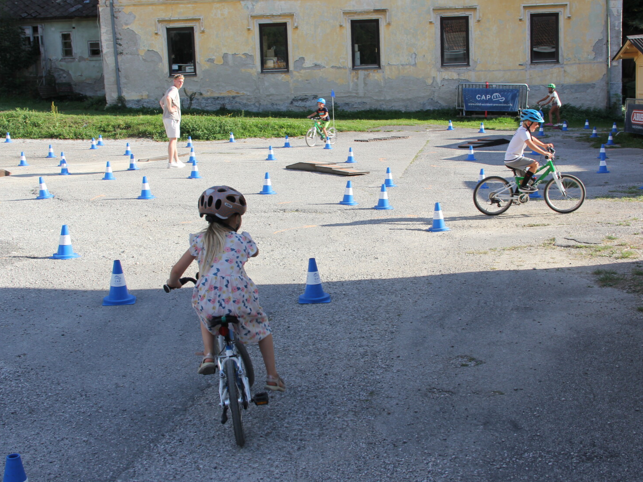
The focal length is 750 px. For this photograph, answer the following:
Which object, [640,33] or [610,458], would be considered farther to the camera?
[640,33]

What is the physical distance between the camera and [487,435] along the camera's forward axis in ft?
14.1

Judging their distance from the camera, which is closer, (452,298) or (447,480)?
(447,480)

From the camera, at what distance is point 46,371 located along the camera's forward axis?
5.52 metres

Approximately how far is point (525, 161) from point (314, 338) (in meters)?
6.25

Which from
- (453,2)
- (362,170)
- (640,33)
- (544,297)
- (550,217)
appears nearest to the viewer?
(544,297)

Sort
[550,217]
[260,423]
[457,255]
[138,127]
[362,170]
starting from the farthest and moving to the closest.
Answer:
1. [138,127]
2. [362,170]
3. [550,217]
4. [457,255]
5. [260,423]

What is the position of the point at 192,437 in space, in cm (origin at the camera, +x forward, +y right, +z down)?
(440, -75, 115)

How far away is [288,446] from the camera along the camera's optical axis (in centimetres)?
428

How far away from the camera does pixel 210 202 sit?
4.52 m

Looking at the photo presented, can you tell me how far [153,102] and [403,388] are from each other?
28.3m

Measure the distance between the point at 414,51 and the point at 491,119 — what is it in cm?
461

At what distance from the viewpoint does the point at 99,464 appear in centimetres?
412

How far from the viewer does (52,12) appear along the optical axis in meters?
38.8

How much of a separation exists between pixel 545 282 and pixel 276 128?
18.1 meters

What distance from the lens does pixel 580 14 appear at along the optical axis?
2950cm

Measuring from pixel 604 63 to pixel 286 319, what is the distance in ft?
89.5

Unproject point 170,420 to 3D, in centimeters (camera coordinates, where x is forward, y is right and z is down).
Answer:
(465, -94, 111)

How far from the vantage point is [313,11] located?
30472 millimetres

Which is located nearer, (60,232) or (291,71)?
(60,232)

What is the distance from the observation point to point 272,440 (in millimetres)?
4368

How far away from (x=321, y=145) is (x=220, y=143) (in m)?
3.25

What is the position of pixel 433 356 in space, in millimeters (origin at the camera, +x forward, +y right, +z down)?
(5608, 847, 868)
